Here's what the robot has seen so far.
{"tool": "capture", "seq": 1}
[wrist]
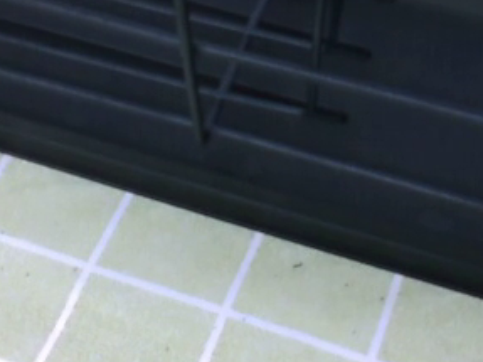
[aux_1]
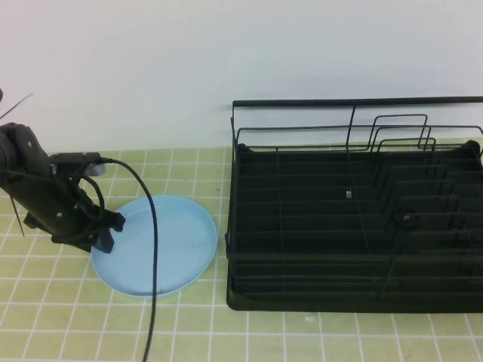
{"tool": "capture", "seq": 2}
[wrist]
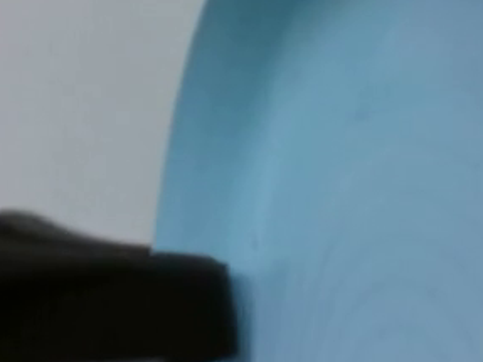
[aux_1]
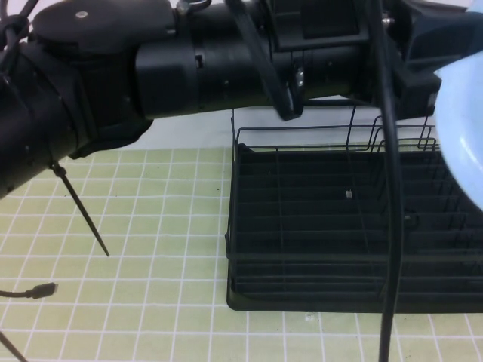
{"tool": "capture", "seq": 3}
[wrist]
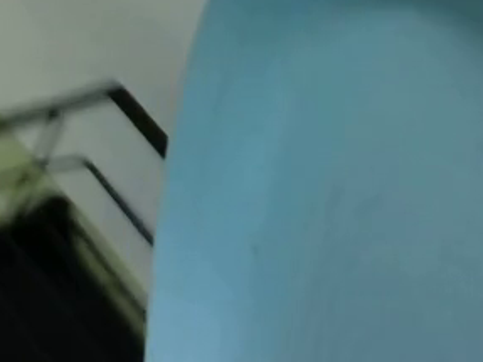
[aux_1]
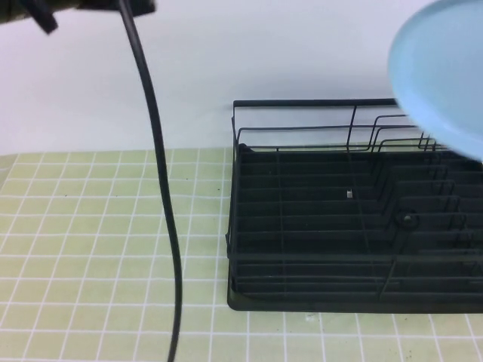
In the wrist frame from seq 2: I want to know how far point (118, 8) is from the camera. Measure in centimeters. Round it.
Approximately 56 cm.
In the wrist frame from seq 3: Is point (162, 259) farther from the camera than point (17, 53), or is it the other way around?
Point (17, 53).
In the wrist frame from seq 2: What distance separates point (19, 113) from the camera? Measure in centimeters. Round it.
Approximately 60 cm.
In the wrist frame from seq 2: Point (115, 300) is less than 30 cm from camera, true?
Yes.
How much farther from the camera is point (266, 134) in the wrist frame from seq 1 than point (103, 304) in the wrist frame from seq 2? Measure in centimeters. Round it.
15 cm.
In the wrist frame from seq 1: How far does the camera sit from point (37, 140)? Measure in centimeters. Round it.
Approximately 35 cm.
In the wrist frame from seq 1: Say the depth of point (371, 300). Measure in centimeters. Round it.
Approximately 32 cm.
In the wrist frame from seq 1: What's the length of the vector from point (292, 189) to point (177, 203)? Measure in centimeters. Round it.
Approximately 4 cm.
